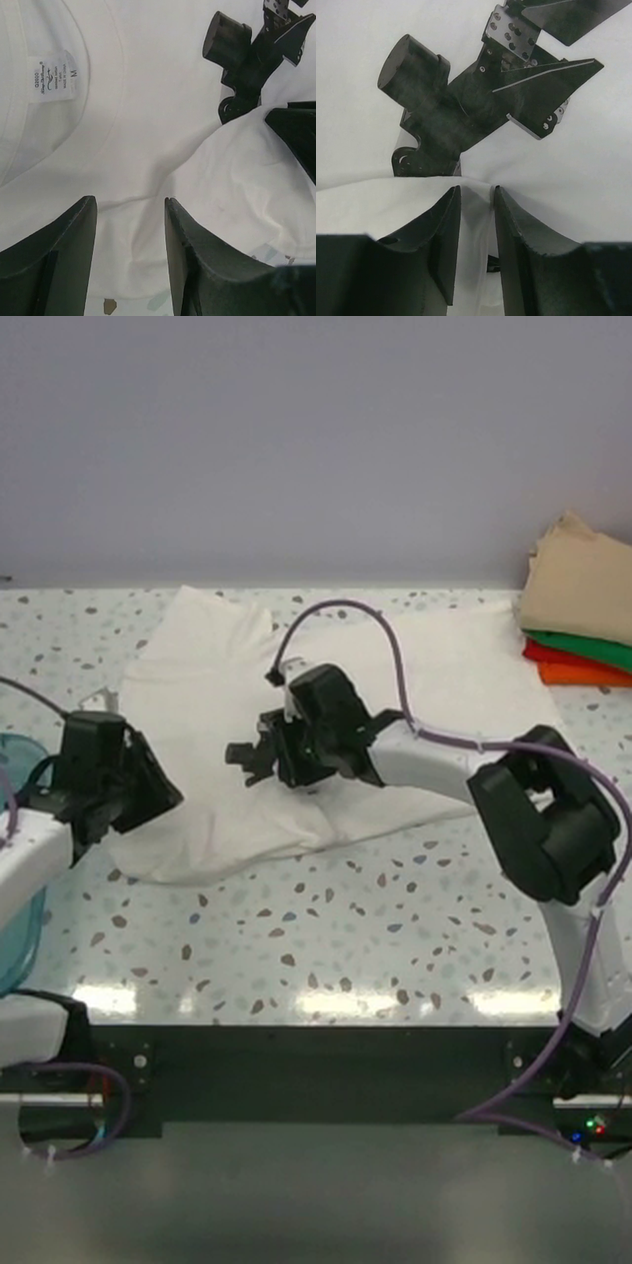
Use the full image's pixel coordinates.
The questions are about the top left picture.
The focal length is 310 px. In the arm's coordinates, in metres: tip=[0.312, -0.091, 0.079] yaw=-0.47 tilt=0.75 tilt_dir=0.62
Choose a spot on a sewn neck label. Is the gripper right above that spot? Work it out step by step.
Sewn neck label: pixel (54, 79)
Spot straight below the gripper: (92, 169)
Offset right in the picture ≈ -0.024 m
Offset up in the picture ≈ 0.061 m
Picture right, in the arm's axes = (cos(yaw), sin(yaw)) = (cos(-0.47), sin(-0.47)) = (0.892, -0.453)
Picture up, in the arm's axes = (-sin(yaw), cos(yaw)) = (0.453, 0.892)
Move = offset right × picture right + offset up × picture up = -0.024 × (0.892, -0.453) + 0.061 × (0.453, 0.892) = (0.006, 0.065) m
New position = tip + move = (0.312, -0.091) + (0.006, 0.065) = (0.318, -0.026) m
Length of the move = √(0.006² + 0.065²) = 0.065 m
Lined up (within 0.02 m)? 0.065 ≥ 0.02, so no
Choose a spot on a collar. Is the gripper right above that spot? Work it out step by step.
Collar: pixel (9, 146)
Spot straight below the gripper: (92, 169)
Offset right in the picture ≈ -0.052 m
Offset up in the picture ≈ 0.020 m
Picture right, in the arm's axes = (cos(yaw), sin(yaw)) = (cos(-0.47), sin(-0.47)) = (0.892, -0.453)
Picture up, in the arm's axes = (-sin(yaw), cos(yaw)) = (0.453, 0.892)
Move = offset right × picture right + offset up × picture up = -0.052 × (0.892, -0.453) + 0.020 × (0.453, 0.892) = (-0.037, 0.041) m
New position = tip + move = (0.312, -0.091) + (-0.037, 0.041) = (0.275, -0.050) m
Length of the move = √((-0.037)² + 0.041²) = 0.055 m
Lined up (within 0.02 m)? 0.055 ≥ 0.02, so no
